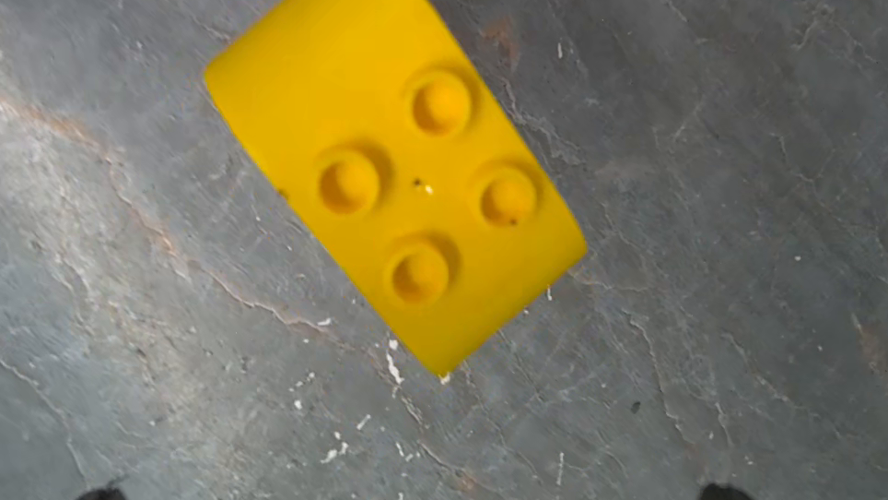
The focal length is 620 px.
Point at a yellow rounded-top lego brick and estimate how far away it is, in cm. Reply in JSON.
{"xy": [351, 95], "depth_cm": 8.7}
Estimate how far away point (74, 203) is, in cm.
22.5
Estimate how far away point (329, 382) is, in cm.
25.5
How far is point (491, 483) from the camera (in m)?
0.28
